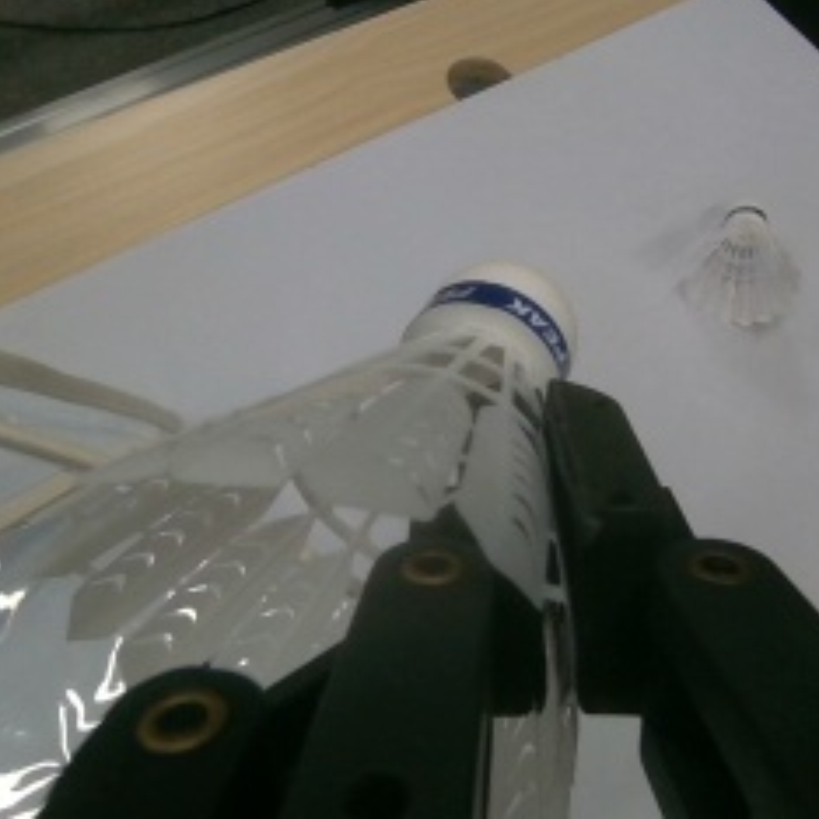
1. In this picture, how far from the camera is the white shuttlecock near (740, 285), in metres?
0.461 m
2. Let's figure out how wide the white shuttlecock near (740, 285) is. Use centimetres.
5.9 cm
